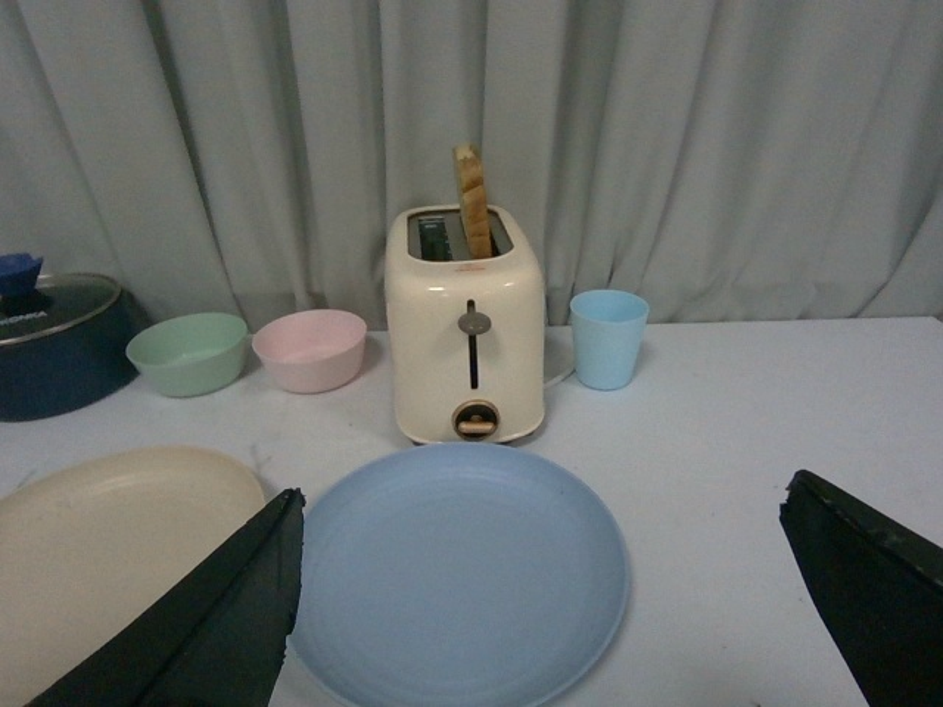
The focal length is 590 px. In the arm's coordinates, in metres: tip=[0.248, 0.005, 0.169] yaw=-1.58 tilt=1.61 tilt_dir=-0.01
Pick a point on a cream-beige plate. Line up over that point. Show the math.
Cream-beige plate: at (102, 567)
Spot straight below the gripper: below the image
Error right in the image ≈ -0.281 m
Error up in the image ≈ 0.221 m
Image right, in the arm's axes = (cos(yaw), sin(yaw)) = (cos(-1.58), sin(-1.58)) = (-0.009, -1.000)
Image up, in the arm's axes = (-sin(yaw), cos(yaw)) = (1.000, -0.009)
Move = error right * image right + error up * image up = -0.281 * (-0.009, -1.000) + 0.221 * (1.000, -0.009) = (0.224, 0.279) m
Target = tip + move = (0.248, 0.005) + (0.224, 0.279) = (0.472, 0.284) m
Length of the move = sqrt(0.224^2 + 0.279^2) = 0.358 m
Lined up already (within 0.02 m)? 0.358 >= 0.02, so no
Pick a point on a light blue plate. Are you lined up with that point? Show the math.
Light blue plate: at (457, 573)
Spot straight below the gripper: below the image
Error right in the image ≈ -0.026 m
Error up in the image ≈ 0.213 m
Image right, in the arm's axes = (cos(yaw), sin(yaw)) = (cos(-1.58), sin(-1.58)) = (-0.009, -1.000)
Image up, in the arm's axes = (-sin(yaw), cos(yaw)) = (1.000, -0.009)
Move = error right * image right + error up * image up = -0.026 * (-0.009, -1.000) + 0.213 * (1.000, -0.009) = (0.213, 0.024) m
Target = tip + move = (0.248, 0.005) + (0.213, 0.024) = (0.461, 0.029) m
Length of the move = sqrt(0.213^2 + 0.024^2) = 0.214 m
Lined up (within 0.02 m)? 0.214 >= 0.02, so no
